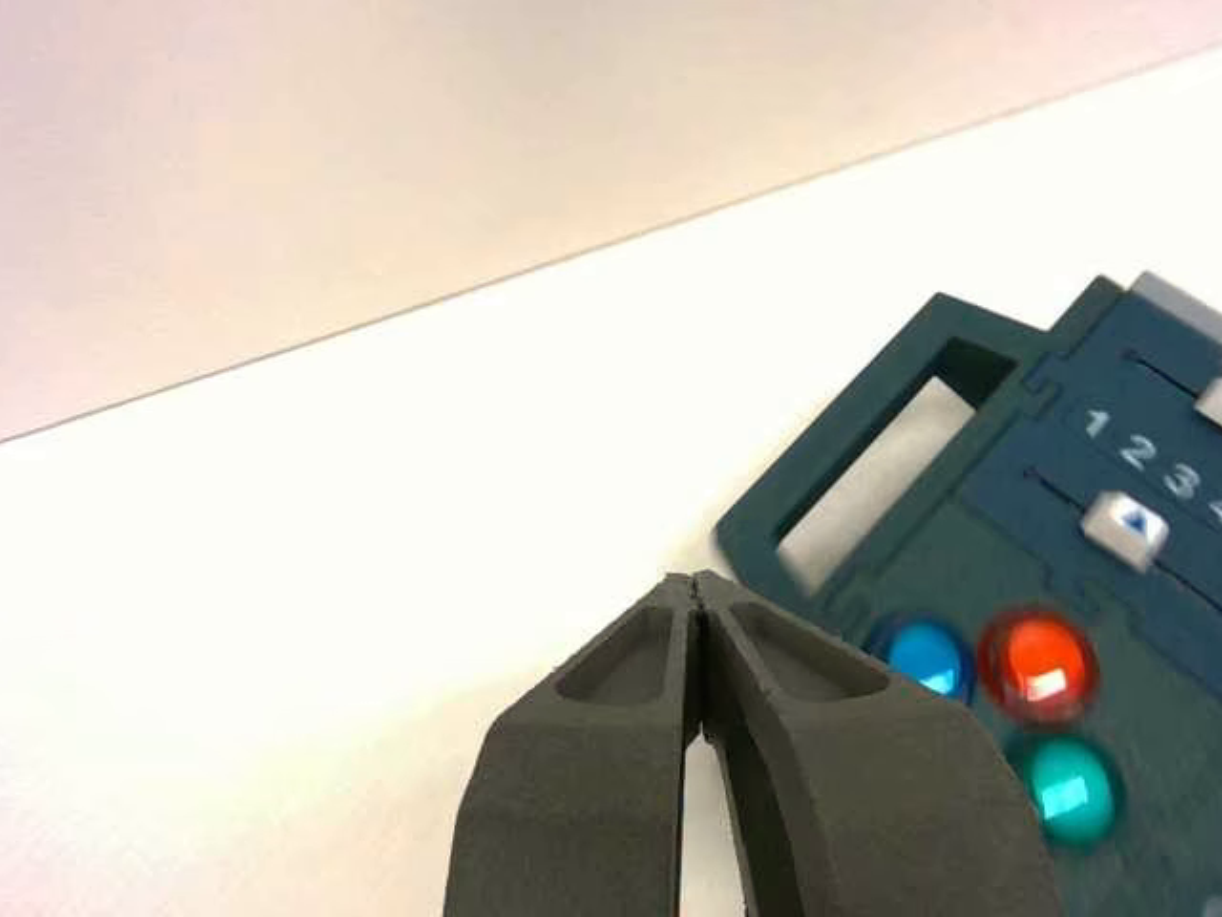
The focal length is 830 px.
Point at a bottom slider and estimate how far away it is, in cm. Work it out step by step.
Pixel: (1125, 526)
Opposite edges: (1093, 506), (1159, 551)
Apparent span = √((1159 - 1093)² + (551 - 506)²) = 80 px
Actual span ≈ 2.4 cm
Distance from the camera = focal length · actual span / apparent span = 830 · 2.4 / 80 = 24.9 cm
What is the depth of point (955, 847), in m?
0.069
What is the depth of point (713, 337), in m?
0.410
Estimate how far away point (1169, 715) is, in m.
0.243
